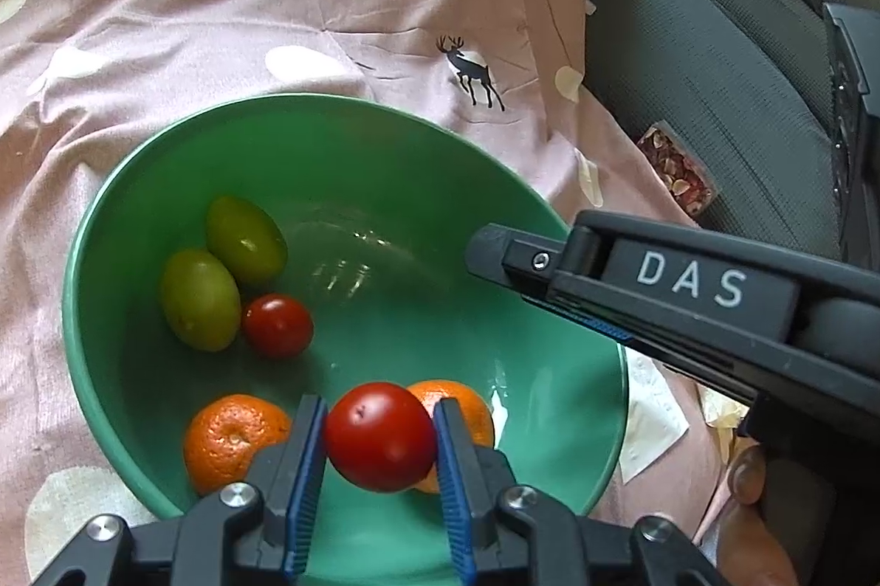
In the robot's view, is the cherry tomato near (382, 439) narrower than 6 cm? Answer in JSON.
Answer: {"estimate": true}
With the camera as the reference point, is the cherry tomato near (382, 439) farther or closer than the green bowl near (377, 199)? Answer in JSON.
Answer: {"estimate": "closer"}
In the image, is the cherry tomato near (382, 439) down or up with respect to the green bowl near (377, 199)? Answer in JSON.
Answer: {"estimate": "down"}
